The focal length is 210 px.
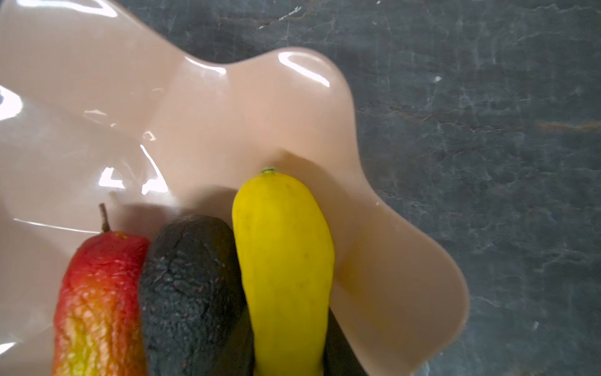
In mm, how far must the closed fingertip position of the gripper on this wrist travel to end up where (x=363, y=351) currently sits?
42

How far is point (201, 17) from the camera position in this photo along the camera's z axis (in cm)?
14.7

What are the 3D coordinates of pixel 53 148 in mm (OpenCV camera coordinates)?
(-102, -15, 90)

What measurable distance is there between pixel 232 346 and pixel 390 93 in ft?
0.543

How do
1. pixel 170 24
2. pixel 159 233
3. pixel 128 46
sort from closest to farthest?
pixel 128 46, pixel 159 233, pixel 170 24

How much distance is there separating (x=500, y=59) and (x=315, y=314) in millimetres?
216

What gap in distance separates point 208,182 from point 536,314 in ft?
0.781

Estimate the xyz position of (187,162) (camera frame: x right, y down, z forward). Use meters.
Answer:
(-0.055, -0.011, 0.111)

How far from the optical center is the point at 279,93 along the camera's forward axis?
0.081 meters

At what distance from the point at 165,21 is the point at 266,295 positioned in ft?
0.581

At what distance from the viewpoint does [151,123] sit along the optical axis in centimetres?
9.6

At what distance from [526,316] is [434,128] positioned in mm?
140

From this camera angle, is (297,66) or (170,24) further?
(170,24)

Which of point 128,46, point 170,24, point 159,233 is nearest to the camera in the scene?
point 128,46

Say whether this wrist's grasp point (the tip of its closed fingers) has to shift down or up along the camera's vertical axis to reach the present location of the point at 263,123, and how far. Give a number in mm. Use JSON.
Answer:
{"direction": "up", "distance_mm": 76}

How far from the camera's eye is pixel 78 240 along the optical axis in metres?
0.115

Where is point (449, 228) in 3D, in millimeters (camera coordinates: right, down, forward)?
(111, 28, 149)

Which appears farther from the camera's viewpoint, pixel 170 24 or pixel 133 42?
pixel 170 24

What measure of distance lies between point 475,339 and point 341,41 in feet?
0.715

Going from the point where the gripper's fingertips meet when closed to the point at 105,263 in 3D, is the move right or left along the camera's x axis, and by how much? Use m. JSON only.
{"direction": "left", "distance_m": 0.081}

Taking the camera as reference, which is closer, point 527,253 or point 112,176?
point 112,176

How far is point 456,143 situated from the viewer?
15.2 centimetres

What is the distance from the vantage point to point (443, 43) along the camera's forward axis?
0.156 metres

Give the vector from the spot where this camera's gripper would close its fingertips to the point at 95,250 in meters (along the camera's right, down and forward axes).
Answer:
(-0.087, -0.023, 0.001)

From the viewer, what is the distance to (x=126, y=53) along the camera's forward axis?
7.3 cm

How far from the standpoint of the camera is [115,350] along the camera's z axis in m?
0.084

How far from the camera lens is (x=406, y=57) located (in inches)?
6.06
